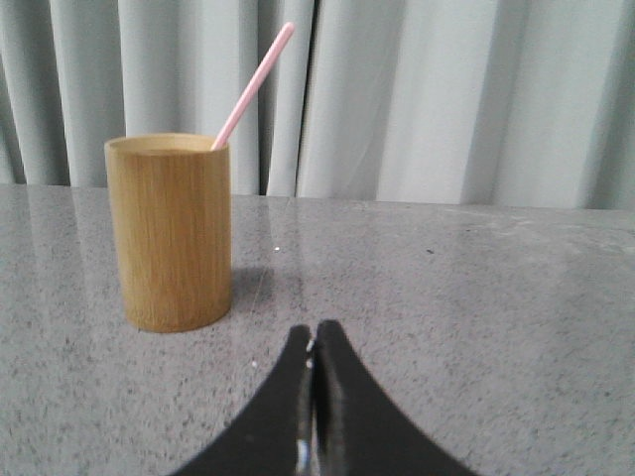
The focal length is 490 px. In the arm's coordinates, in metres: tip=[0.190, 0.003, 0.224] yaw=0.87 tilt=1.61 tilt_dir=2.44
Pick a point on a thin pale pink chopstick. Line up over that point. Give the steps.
Thin pale pink chopstick: at (288, 30)
Spot straight below the gripper: below the image
Offset right in the image ≈ -0.021 m
Offset up in the image ≈ 0.258 m
Image right, in the arm's axes = (cos(yaw), sin(yaw)) = (cos(0.87), sin(0.87)) = (0.645, 0.764)
Image up, in the arm's axes = (-sin(yaw), cos(yaw)) = (-0.764, 0.645)
Move = offset right × image right + offset up × image up = -0.021 × (0.645, 0.764) + 0.258 × (-0.764, 0.645) = (-0.211, 0.150) m
New position = tip + move = (0.190, 0.003) + (-0.211, 0.150) = (-0.021, 0.153) m
Length of the move = √((-0.211)² + 0.150²) = 0.259 m
Lined up before moving (within 0.02 m)? 0.259 ≥ 0.02, so no
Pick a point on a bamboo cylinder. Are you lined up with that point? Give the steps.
Bamboo cylinder: at (169, 182)
Spot straight below the gripper: below the image
Offset right in the image ≈ -0.098 m
Offset up in the image ≈ 0.203 m
Image right, in the arm's axes = (cos(yaw), sin(yaw)) = (cos(0.87), sin(0.87)) = (0.645, 0.764)
Image up, in the arm's axes = (-sin(yaw), cos(yaw)) = (-0.764, 0.645)
Move = offset right × image right + offset up × image up = -0.098 × (0.645, 0.764) + 0.203 × (-0.764, 0.645) = (-0.218, 0.056) m
New position = tip + move = (0.190, 0.003) + (-0.218, 0.056) = (-0.028, 0.059) m
Length of the move = √((-0.218)² + 0.056²) = 0.225 m
Lined up (within 0.02 m)? 0.225 ≥ 0.02, so no
